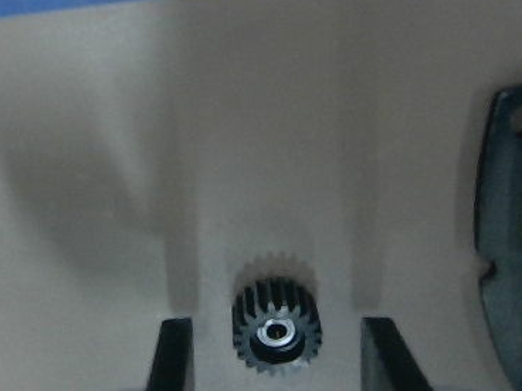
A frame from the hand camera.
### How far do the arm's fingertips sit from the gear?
about 1.2 centimeters

